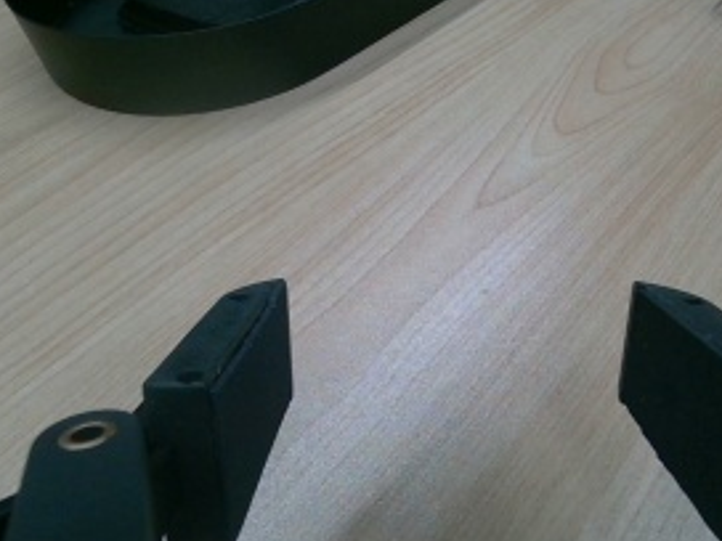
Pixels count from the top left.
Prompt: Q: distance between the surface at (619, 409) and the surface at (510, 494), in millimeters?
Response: ~33 mm

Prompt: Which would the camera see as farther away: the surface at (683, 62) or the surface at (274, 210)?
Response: The surface at (683, 62)

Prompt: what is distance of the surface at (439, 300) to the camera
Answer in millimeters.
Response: ~154 mm

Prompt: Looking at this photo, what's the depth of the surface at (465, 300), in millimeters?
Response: ~153 mm

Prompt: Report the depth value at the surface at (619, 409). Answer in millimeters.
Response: ~128 mm

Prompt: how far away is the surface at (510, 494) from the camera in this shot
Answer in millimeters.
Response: ~119 mm

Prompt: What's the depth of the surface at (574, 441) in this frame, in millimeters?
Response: ~124 mm

